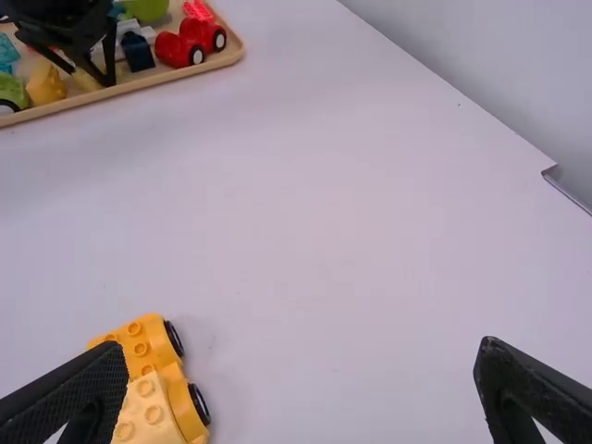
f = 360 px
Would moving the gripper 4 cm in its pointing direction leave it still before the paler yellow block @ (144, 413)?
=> Yes
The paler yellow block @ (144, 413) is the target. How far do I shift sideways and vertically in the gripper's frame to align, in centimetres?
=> Left by 8.4 cm / down by 10.5 cm
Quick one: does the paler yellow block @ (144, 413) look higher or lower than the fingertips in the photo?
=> Lower
